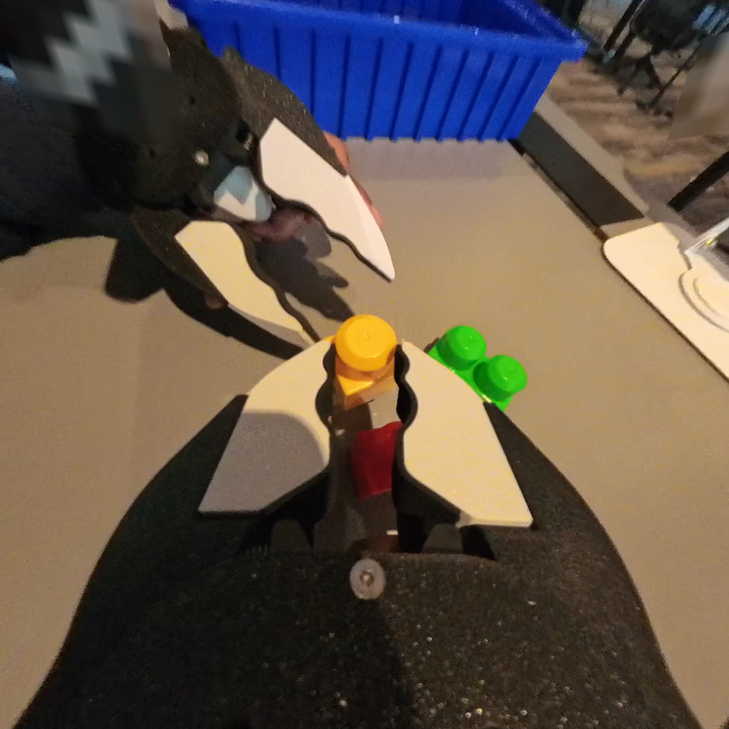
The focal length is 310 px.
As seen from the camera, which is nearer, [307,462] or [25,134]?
[307,462]

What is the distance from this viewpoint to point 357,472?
6.67 inches

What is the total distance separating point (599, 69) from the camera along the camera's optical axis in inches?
123.59

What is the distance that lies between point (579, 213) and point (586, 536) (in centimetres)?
44.3

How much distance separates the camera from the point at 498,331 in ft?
0.856

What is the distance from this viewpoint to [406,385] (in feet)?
0.331

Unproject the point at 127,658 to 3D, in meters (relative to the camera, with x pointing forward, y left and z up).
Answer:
(0.041, 0.032, -0.040)

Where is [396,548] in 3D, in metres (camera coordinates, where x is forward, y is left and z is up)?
(0.172, -0.018, -0.104)

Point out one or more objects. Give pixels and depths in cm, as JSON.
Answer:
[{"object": "yellow block", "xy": [365, 343], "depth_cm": 12.9}]

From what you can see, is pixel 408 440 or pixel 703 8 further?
pixel 703 8

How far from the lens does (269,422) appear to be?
8.5cm

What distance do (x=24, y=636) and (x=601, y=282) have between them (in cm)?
47.6

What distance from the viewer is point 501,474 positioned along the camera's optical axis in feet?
0.240

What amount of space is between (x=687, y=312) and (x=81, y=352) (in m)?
0.524

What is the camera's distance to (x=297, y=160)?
0.148 metres

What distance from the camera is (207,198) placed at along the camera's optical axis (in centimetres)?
15.5

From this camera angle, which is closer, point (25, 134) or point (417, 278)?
point (25, 134)

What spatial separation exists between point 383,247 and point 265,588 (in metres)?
0.155
